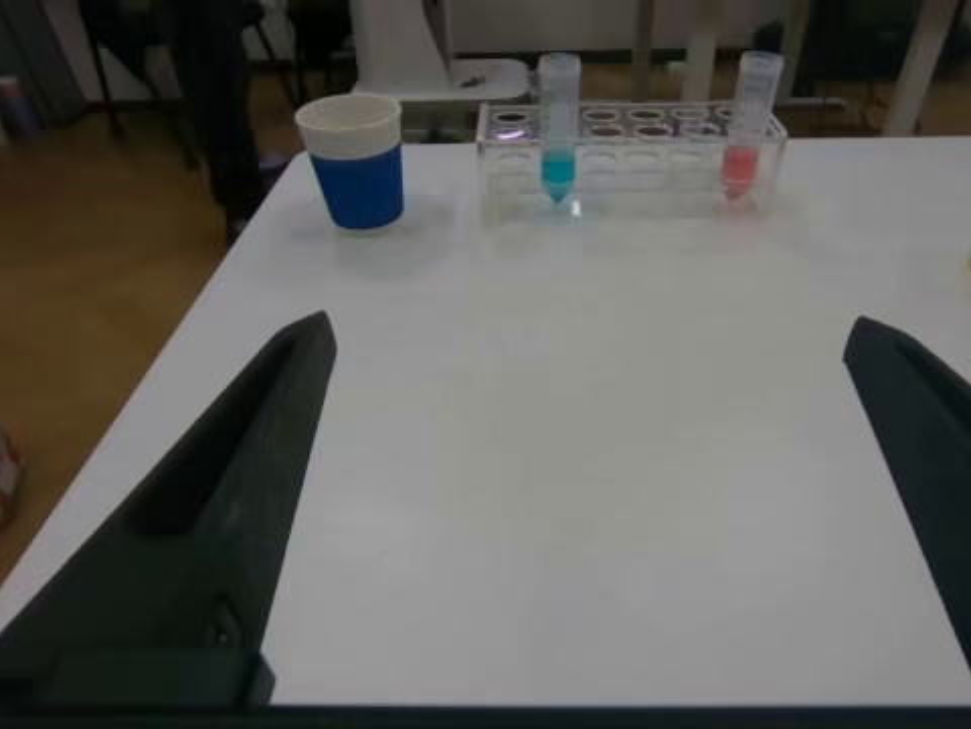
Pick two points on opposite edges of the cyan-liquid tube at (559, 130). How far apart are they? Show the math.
Real span ~ 10.9 cm
Edges: (559, 53), (559, 201)
Span in the image = 201 - 53 = 148 px
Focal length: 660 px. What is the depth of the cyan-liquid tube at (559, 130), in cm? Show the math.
Depth = focal length * real span / span in the image = 660 * 10.9 / 148 = 48.6 cm
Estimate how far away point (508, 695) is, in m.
0.256
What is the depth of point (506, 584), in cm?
29.2
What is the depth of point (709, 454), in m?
0.348
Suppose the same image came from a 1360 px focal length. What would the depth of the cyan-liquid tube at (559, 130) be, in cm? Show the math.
Depth = focal length * real span / span in the image = 1360 * 10.9 / 148 = 100.2 cm
